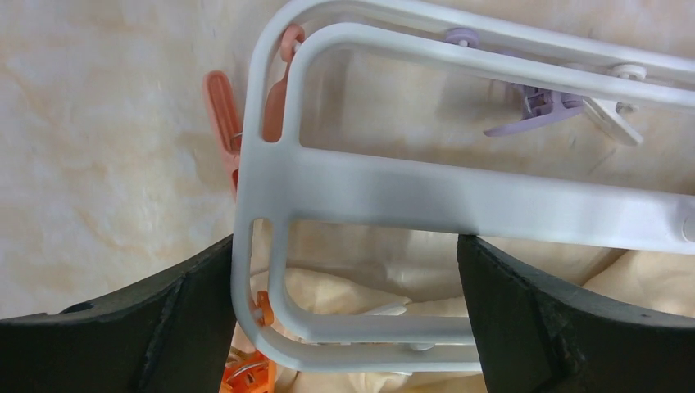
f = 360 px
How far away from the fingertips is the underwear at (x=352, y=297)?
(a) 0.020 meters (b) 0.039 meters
b

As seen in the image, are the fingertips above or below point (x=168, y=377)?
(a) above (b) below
a

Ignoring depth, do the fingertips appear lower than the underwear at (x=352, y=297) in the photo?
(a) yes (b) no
b

